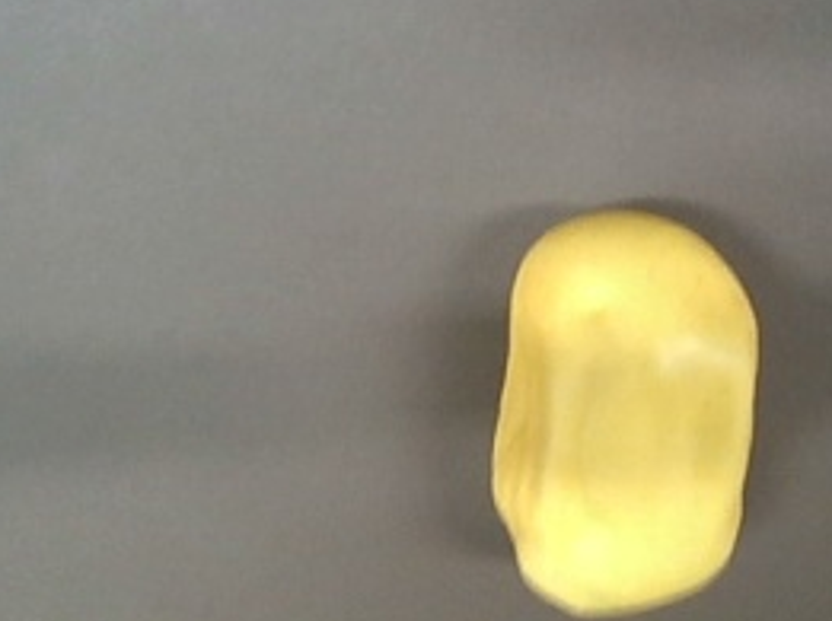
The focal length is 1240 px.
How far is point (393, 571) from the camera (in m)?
0.304
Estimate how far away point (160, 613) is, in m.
0.306
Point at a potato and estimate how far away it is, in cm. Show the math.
Pixel: (626, 412)
Edge pixels: (602, 616), (651, 215)
Size in pixels = √((651 - 602)² + (616 - 215)²) = 404 px
True size ≈ 8.3 cm
Distance = focal length · true size / size in pixels = 1240 · 8.3 / 404 = 25.5 cm
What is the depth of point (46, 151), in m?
0.279
